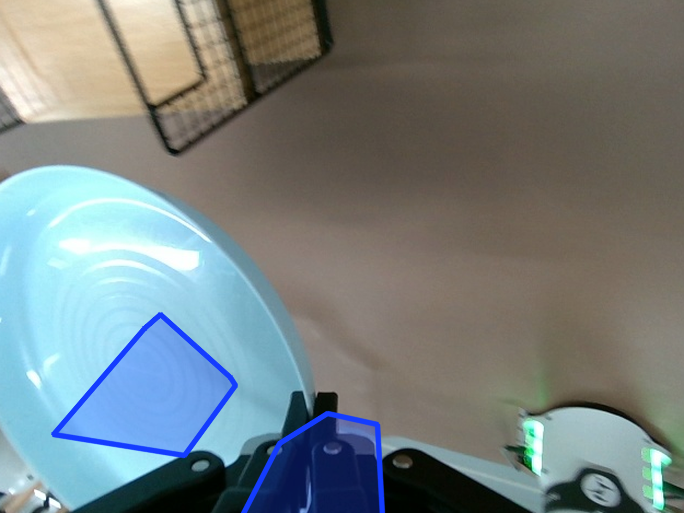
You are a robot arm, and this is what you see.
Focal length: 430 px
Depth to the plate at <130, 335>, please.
18.7 centimeters
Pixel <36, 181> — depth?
15.4 centimeters
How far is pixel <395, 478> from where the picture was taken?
10.3 centimeters
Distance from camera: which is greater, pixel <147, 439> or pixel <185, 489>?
pixel <147, 439>
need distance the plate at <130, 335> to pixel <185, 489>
10.6 centimeters
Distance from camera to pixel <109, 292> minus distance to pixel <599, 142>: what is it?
-20.4 centimeters
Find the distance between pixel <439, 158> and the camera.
45.8 centimeters
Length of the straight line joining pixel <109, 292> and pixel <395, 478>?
14.3 centimeters
